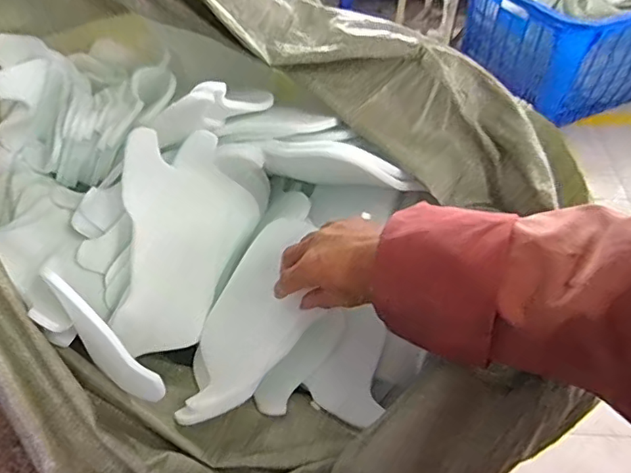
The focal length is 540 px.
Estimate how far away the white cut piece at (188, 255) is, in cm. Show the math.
Edge pixels: (198, 131), (181, 349)
Real span ≈ 24.7 cm
Span in pixels = √((198 - 181)² + (349 - 131)²) = 219 px
Distance from the camera = focal length · real span / span in pixels = 540 · 24.7 / 219 = 60.9 cm
